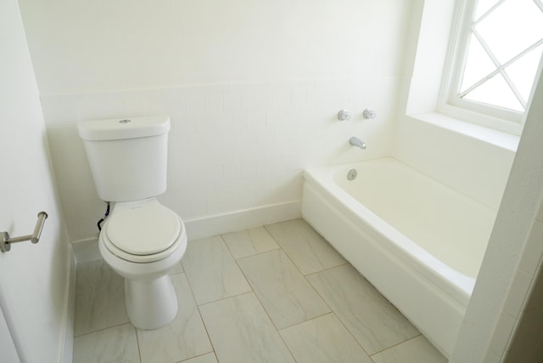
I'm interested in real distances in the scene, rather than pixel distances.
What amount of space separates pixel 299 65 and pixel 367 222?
1.05 meters

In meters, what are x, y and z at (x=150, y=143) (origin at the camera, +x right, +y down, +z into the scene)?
(-0.62, -0.20, 1.99)

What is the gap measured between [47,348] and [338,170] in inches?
77.2

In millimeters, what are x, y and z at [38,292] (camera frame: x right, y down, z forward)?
(-802, 383, 1328)

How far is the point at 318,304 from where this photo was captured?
201cm

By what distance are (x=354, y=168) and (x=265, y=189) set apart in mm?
652

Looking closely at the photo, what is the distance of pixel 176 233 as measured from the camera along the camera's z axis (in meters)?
1.75

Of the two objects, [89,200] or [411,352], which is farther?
[89,200]

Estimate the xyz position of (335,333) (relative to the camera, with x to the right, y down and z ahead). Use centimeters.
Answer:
(31, 72, 184)

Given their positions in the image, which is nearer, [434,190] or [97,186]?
[97,186]

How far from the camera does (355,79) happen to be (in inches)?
101

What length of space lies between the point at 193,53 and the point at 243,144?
0.62m

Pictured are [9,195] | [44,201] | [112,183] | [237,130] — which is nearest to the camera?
[9,195]

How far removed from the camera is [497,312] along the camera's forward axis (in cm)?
121

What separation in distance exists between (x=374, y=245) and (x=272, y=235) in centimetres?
78

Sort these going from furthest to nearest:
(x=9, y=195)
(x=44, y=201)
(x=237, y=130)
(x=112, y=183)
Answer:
(x=237, y=130) → (x=112, y=183) → (x=44, y=201) → (x=9, y=195)

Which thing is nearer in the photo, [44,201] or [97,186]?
[44,201]

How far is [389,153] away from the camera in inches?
115

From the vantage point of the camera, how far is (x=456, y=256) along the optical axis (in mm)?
2301

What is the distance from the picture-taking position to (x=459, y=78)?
259cm

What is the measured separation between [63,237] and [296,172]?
4.83ft

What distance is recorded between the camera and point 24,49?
175 cm

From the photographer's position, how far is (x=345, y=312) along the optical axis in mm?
1965
